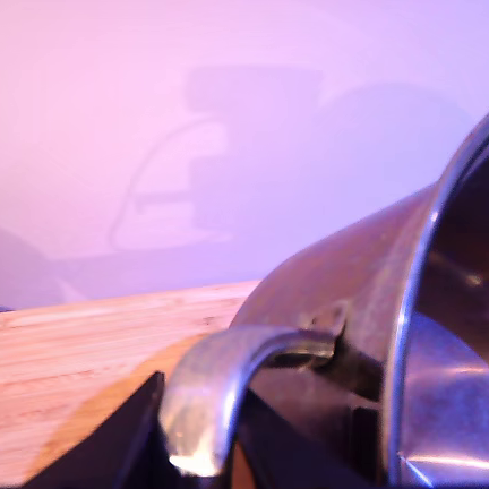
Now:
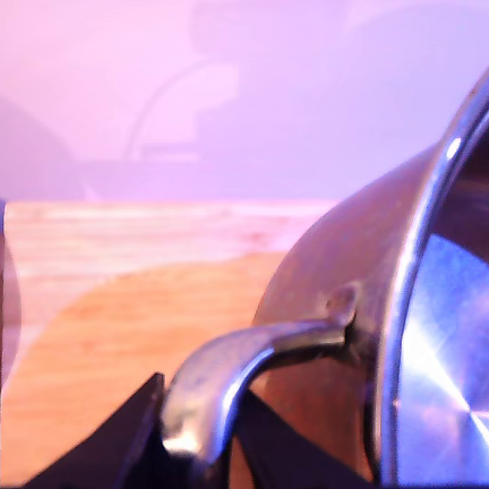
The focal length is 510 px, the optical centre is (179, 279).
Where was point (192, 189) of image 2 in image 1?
[160, 275]
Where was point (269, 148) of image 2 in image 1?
[226, 231]
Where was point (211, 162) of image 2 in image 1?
[173, 249]
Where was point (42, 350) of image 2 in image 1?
[9, 453]
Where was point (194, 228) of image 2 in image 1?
[150, 318]
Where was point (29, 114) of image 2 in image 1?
[0, 229]
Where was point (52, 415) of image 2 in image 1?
out of view
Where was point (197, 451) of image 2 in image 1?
moved
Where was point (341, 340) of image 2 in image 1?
moved
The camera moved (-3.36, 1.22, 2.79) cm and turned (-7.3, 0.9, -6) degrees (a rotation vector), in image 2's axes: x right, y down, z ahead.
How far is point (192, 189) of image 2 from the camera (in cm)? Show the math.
Same point in image 1: (160, 275)
Lens distortion: small
With the camera's turn undone = (160, 275) rotated by (7.3, -0.9, 6) degrees = (156, 207)
Shift in x = 156 - 192 = -36 px
Pixels from centre = 156 - 179 = -23 px
Depth = (focal length * move right - pixels from centre * move ahead) / shift = (510 * (-3.36) - (-23) * 2.79) / (-36) = (-1713.6 - (-64.17)) / (-36) = -1649.43 / (-36) = 45.8 cm
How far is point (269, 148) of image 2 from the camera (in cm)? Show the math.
Same point in image 1: (226, 231)
Lens distortion: small
With the camera's turn undone = (226, 231) rotated by (7.3, -0.9, 6) degrees = (227, 169)
Shift in x = 227 - 269 = -42 px
Pixels from centre = 227 - 179 = 48 px
Depth = (focal length * move right - pixels from centre * move ahead) / shift = (510 * (-3.36) - 48 * 2.79) / (-42) = (-1713.6 - 133.92) / (-42) = -1847.52 / (-42) = 44.0 cm
